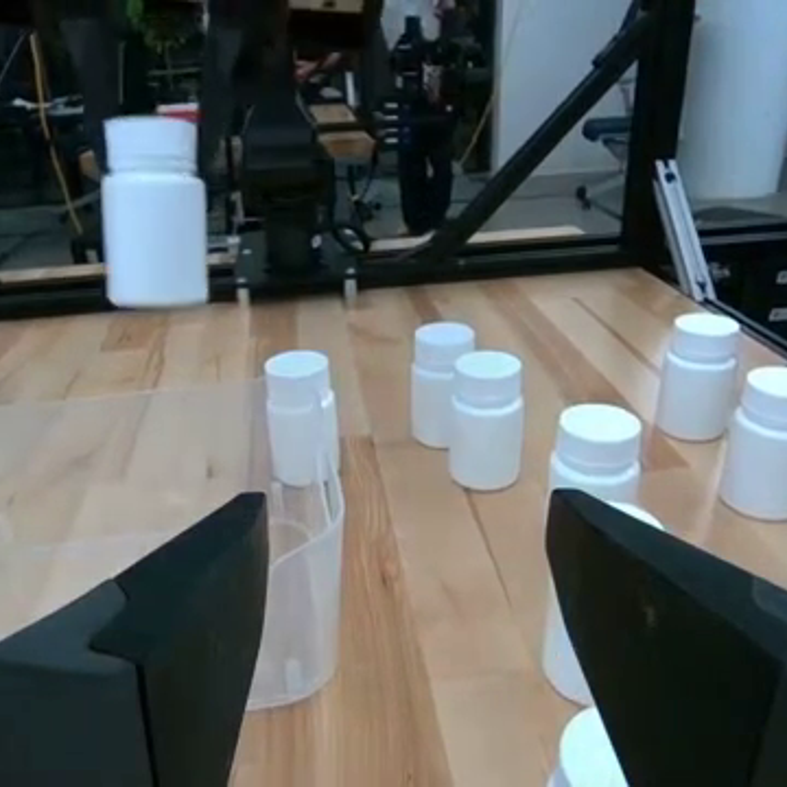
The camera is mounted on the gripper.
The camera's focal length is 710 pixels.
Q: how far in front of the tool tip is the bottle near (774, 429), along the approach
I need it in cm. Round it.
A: 22 centimeters
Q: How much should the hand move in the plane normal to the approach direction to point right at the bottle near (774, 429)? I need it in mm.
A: Right 193 millimeters, then down 73 millimeters
